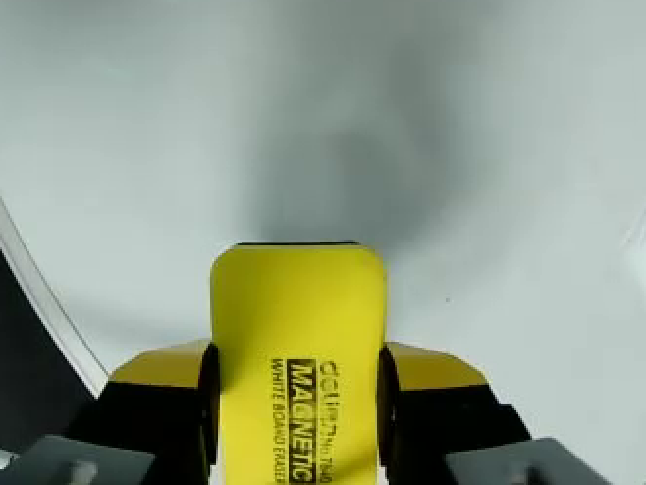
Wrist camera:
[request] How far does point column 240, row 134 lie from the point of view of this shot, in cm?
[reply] 17.5 centimeters
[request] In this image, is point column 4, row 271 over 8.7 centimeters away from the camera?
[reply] yep
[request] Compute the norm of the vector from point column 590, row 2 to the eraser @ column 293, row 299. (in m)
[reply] 0.226 meters
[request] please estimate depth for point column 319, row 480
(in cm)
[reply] 10.5 centimeters
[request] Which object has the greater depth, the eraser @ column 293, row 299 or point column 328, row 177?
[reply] point column 328, row 177
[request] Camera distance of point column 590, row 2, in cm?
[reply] 17.0 centimeters
